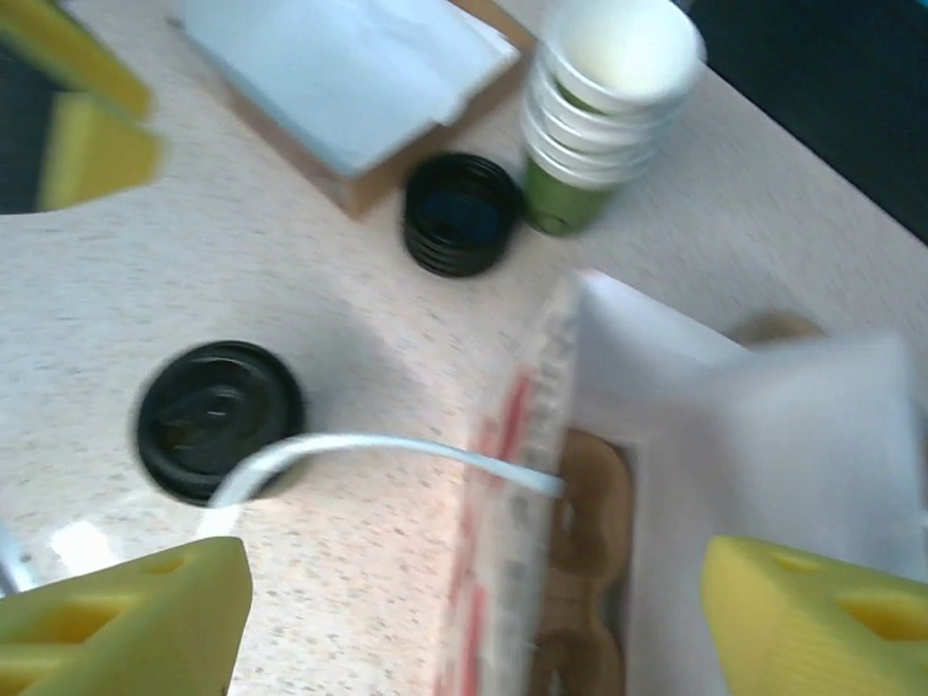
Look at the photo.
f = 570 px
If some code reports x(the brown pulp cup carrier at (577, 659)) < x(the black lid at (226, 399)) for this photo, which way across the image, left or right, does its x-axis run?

Left

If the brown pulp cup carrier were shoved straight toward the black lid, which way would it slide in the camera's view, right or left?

Left

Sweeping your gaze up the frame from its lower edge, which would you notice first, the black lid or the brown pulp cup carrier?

The brown pulp cup carrier

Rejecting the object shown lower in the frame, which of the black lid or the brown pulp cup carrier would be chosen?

The black lid

